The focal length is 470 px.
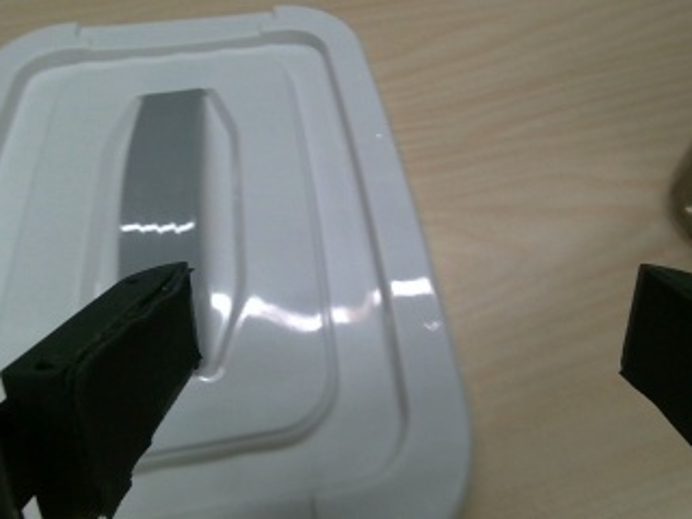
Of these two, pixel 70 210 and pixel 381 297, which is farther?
pixel 70 210

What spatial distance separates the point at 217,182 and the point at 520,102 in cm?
14.1

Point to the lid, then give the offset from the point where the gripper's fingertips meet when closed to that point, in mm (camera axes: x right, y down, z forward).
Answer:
(267, 182), offset (-46, -38, 78)

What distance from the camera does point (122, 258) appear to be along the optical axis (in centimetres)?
15.8

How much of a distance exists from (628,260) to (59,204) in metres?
0.218

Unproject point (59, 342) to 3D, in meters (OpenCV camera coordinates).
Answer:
(-0.039, 0.011, 0.065)

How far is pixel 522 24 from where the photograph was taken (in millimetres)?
248

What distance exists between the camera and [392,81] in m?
0.223

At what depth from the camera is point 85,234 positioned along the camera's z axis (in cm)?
17.9

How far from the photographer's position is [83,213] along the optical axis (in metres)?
0.184

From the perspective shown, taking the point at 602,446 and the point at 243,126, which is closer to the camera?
the point at 602,446

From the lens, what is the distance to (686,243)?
173 millimetres

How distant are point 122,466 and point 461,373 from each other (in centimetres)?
10.6

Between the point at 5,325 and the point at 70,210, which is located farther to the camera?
the point at 70,210

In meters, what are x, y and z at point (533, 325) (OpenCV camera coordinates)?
(0.064, 0.022, 0.157)

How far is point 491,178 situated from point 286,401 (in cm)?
11.9

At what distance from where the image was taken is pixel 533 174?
0.630ft

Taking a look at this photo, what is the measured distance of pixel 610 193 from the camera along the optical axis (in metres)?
0.186
